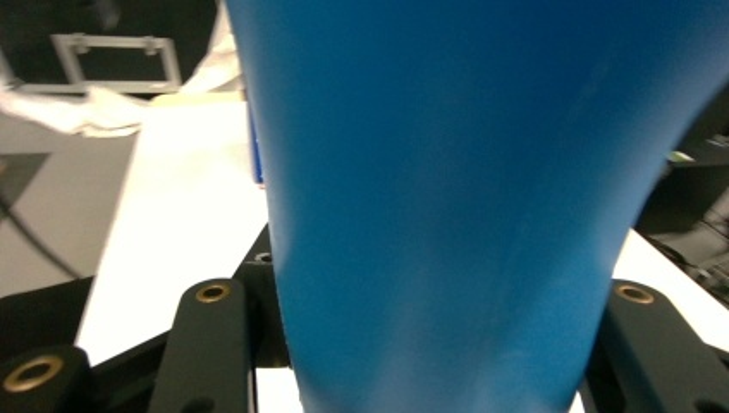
The surface at (x=451, y=178) lies at roughly 4.1cm from the camera.
Out of the surface at (x=171, y=357) and the surface at (x=145, y=164), the one further from the camera is the surface at (x=145, y=164).
Taking depth into account, the surface at (x=336, y=18) and the surface at (x=501, y=152) are 2.2cm apart.
The surface at (x=167, y=238) lies at roughly 35.2cm from the camera.
The range from the camera to the surface at (x=501, y=152) is 3.9cm.
As for the surface at (x=336, y=18) and the surface at (x=119, y=190), the farther away is the surface at (x=119, y=190).
distance from the surface at (x=451, y=178) to the surface at (x=119, y=190) is roughly 166.5cm
